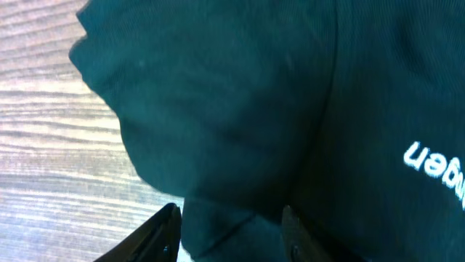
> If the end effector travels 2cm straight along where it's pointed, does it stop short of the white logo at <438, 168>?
Yes
